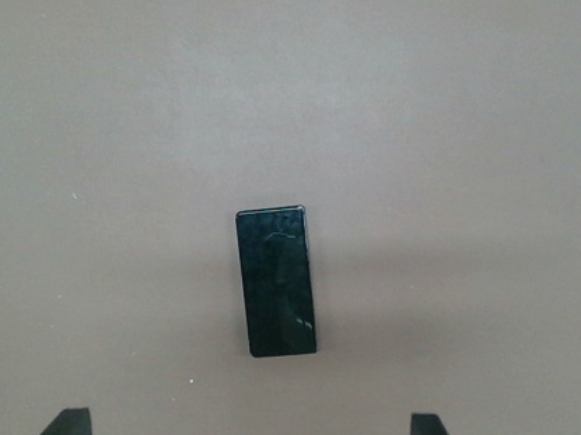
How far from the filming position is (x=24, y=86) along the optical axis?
0.559 meters

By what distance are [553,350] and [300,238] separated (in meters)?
0.297

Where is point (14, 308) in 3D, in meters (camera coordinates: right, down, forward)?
(-0.299, 0.099, 0.582)

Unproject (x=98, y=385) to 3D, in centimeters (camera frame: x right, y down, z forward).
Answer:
(-21.0, 18.5, 58.9)

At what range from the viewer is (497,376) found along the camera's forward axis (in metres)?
0.577

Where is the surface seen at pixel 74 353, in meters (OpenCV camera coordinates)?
(-0.235, 0.148, 0.586)

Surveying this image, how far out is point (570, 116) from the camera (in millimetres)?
549

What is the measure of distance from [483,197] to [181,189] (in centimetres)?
31.3

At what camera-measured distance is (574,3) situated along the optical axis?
21.17 inches

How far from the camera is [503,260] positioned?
565 mm

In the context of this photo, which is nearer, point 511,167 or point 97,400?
point 511,167

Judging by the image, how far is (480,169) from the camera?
0.556 m

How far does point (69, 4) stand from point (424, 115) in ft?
1.239

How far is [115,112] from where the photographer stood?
1.837 feet

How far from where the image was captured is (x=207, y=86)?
21.85 inches

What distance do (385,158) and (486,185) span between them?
0.108m

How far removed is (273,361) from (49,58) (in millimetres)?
394

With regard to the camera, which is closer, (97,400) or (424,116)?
(424,116)

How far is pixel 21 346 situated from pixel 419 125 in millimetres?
487

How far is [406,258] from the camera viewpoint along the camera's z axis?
0.568 meters
